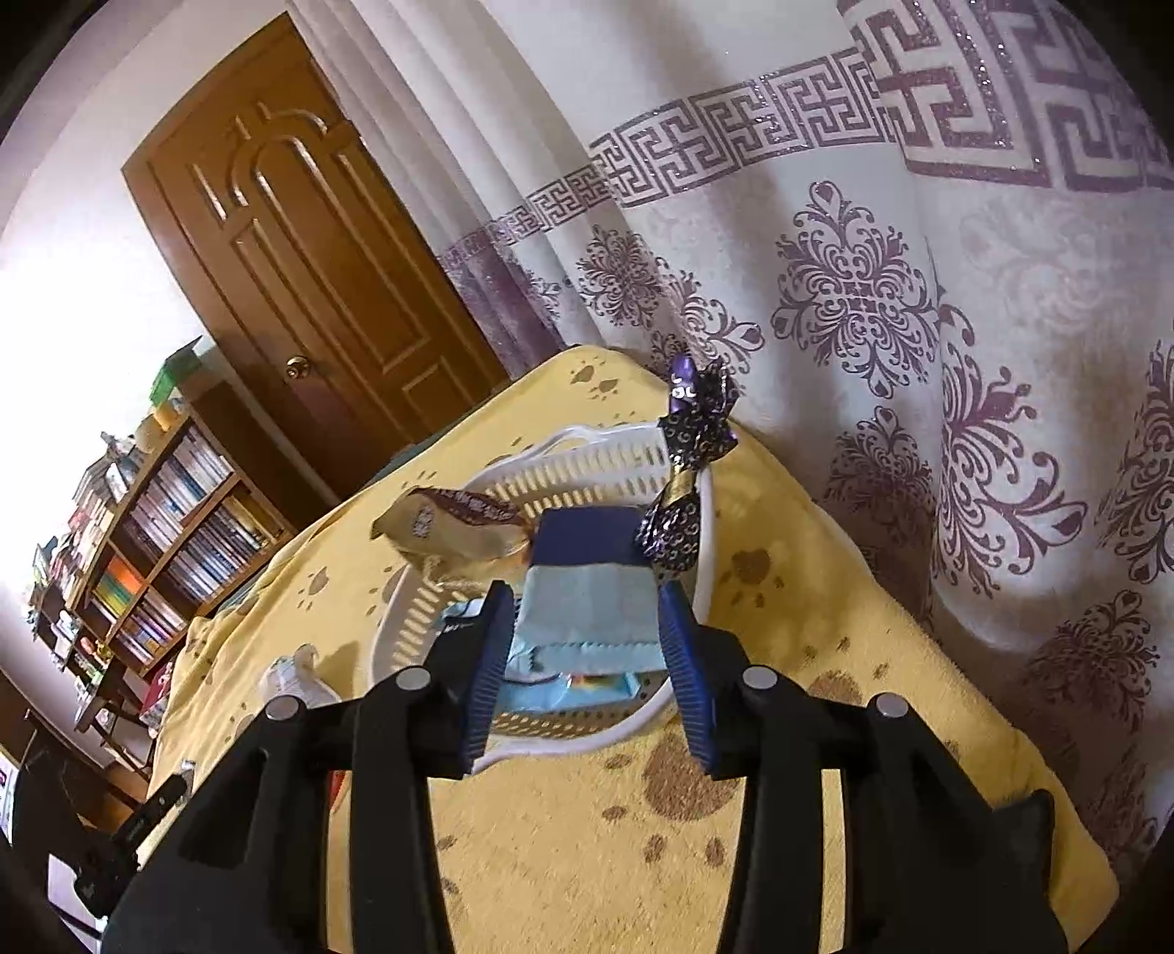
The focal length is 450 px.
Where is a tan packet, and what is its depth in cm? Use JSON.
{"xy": [462, 538], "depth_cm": 22.3}
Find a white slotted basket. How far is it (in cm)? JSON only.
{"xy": [580, 465], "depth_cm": 25.4}
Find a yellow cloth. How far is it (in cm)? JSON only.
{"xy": [609, 849], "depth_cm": 14.5}
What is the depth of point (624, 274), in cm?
50.3
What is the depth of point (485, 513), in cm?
23.8
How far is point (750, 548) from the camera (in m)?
0.220
